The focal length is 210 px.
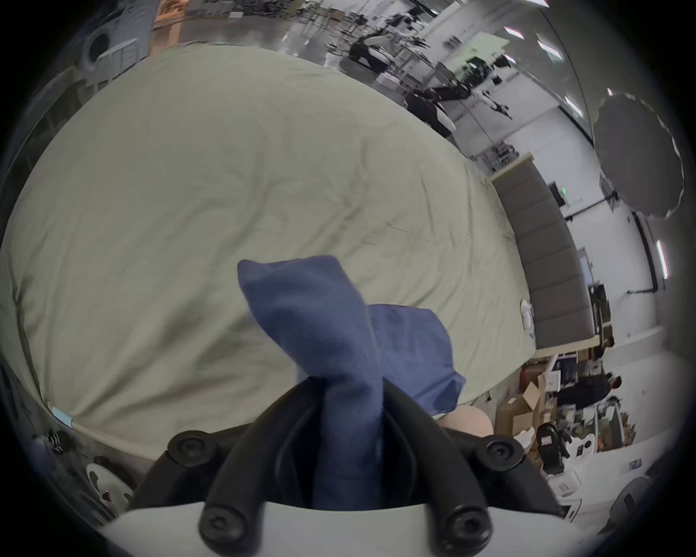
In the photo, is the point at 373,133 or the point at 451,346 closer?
the point at 451,346

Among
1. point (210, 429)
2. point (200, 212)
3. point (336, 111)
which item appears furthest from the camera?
point (336, 111)

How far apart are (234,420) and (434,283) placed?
0.419 metres

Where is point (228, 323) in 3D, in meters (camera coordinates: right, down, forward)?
(-0.138, 0.051, 0.209)

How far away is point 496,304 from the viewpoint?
0.557m

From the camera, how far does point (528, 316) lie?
0.686m

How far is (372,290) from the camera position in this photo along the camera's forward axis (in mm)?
322

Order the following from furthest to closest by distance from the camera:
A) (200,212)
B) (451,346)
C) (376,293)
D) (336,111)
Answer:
(336,111)
(451,346)
(376,293)
(200,212)

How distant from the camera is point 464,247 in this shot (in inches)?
20.91

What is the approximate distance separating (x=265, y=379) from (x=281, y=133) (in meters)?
0.422

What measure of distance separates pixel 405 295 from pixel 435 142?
81.3cm

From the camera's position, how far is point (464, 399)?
0.369 m

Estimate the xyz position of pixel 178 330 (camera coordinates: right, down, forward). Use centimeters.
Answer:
(-19.2, 5.7, 17.6)

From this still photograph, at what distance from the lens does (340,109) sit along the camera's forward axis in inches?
18.08

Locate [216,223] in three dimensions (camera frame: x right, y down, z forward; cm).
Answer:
(-17.4, -7.4, 23.0)

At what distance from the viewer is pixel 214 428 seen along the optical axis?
16.2cm

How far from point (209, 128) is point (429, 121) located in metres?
2.478

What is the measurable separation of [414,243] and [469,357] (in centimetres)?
30.0

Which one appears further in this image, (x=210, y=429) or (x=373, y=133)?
(x=373, y=133)

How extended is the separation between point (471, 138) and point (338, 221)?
3226 mm

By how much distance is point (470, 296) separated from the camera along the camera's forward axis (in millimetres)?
476

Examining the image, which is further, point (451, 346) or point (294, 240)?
point (451, 346)

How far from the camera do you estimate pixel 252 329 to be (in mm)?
222
